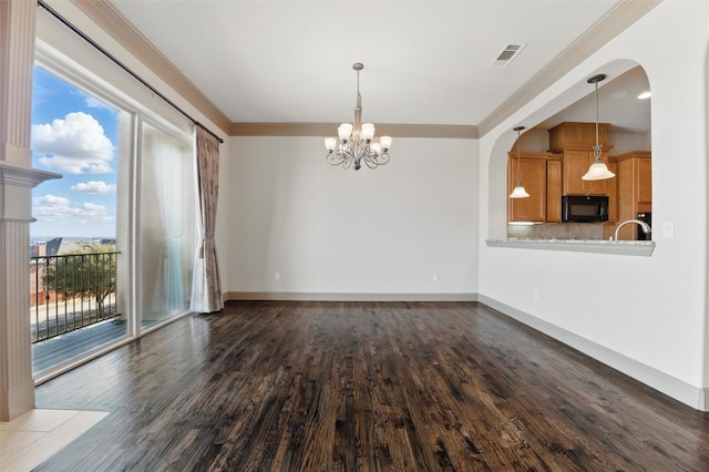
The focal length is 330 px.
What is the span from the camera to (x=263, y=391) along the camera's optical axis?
7.71 feet

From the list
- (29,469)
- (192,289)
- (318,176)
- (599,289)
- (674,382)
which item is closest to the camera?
(29,469)

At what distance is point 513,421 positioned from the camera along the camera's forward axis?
1982 mm

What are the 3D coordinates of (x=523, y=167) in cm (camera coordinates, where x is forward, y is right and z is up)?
(574, 292, 118)

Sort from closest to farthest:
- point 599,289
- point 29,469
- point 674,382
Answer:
1. point 29,469
2. point 674,382
3. point 599,289

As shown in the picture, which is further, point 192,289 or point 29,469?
point 192,289

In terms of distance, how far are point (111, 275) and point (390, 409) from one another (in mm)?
3102

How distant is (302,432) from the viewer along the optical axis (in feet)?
6.09

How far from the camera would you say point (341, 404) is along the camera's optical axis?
2.16m

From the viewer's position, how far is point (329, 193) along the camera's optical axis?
18.5ft

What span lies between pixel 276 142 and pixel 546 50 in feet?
13.1

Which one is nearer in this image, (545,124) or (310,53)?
(310,53)

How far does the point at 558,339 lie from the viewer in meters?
3.61

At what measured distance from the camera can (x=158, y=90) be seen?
3.62 m

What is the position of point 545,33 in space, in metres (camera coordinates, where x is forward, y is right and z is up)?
(3.05, 1.75, 1.85)

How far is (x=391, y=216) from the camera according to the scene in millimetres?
5668

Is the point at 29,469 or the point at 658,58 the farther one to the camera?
the point at 658,58

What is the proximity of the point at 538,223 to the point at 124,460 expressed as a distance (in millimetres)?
6249

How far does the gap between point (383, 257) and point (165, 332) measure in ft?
10.9

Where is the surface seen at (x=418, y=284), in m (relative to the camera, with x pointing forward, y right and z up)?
(5.66, 1.08, -0.82)

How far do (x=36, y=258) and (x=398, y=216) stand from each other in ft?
14.7

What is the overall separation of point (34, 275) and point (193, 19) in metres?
2.55

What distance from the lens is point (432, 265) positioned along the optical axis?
5672 mm
